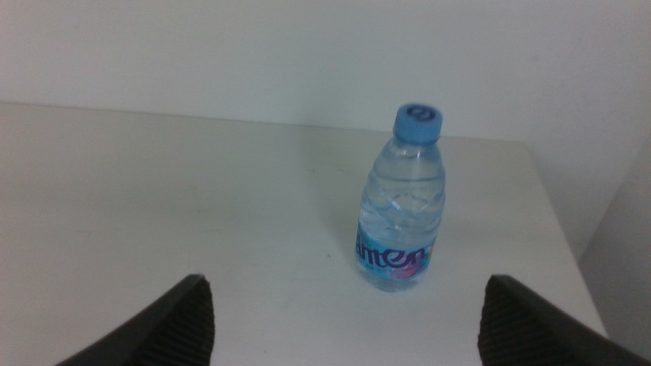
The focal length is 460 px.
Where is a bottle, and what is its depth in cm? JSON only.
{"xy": [403, 196], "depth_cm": 32.4}
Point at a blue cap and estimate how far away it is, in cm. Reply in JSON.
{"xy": [419, 117], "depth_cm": 29.4}
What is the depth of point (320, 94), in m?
0.558
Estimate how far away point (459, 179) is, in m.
0.514
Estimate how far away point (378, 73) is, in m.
0.535
